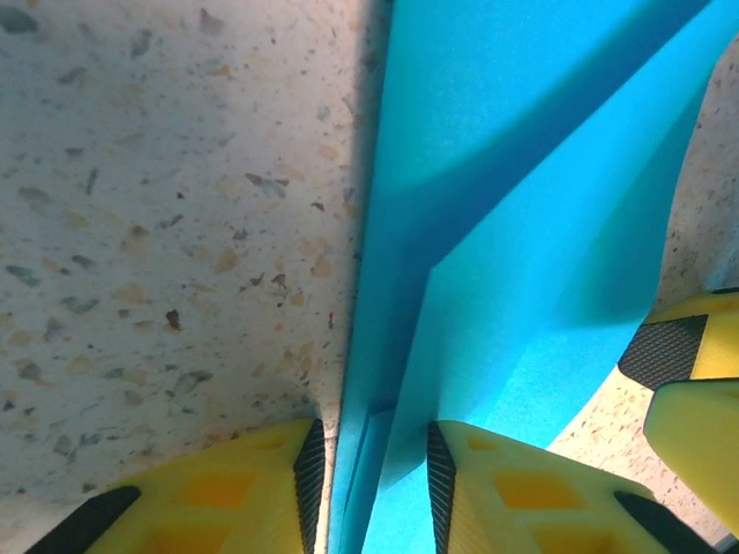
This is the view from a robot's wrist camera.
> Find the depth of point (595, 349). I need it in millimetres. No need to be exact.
126 millimetres
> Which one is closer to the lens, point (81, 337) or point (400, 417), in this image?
point (81, 337)
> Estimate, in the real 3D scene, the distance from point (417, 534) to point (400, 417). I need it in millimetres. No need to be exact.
45 millimetres
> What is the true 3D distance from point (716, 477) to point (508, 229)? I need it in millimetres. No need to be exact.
64 millimetres
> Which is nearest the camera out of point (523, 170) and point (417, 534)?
point (523, 170)
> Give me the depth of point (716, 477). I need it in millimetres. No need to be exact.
88 millimetres
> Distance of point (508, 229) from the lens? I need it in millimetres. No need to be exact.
89 millimetres
